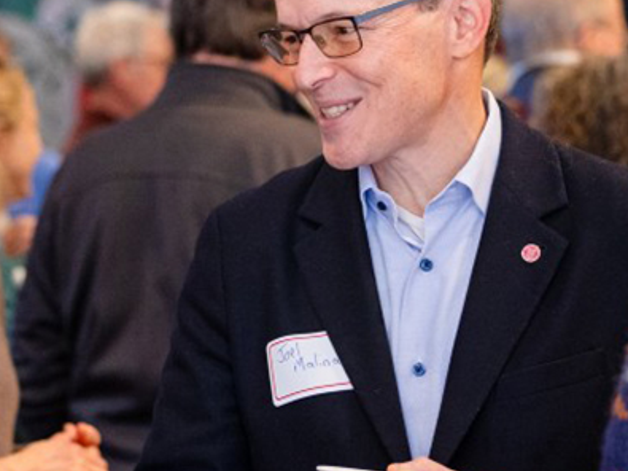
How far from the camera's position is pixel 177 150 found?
3851 mm

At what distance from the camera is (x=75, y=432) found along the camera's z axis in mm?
3206

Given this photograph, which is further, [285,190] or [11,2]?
[11,2]

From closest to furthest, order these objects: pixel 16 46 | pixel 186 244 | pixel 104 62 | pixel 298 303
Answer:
pixel 298 303
pixel 186 244
pixel 104 62
pixel 16 46

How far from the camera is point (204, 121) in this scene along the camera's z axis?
3873 millimetres

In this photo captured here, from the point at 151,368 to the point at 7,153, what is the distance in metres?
1.87

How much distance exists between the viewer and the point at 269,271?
8.17 feet

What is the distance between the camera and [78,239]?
3843 mm

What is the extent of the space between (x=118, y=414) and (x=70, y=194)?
396 mm

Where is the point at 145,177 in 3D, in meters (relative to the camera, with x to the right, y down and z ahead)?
(-0.29, -0.10, 3.84)

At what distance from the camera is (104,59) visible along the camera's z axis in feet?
19.9

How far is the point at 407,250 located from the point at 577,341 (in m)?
0.22

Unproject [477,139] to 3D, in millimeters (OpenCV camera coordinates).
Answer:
(182, -107, 2544)

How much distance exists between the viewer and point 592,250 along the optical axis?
8.08 feet

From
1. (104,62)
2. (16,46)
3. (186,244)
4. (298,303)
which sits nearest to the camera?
(298,303)

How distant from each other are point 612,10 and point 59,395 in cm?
255

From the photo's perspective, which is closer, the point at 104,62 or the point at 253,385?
the point at 253,385

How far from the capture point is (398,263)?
8.24ft

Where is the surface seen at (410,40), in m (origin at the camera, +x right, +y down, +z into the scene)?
(0.10, -0.21, 2.48)

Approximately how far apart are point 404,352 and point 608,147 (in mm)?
2032

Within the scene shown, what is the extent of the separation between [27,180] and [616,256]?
137 inches

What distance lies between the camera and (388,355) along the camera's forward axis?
7.93 ft

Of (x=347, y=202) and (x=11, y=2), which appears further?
(x=11, y=2)
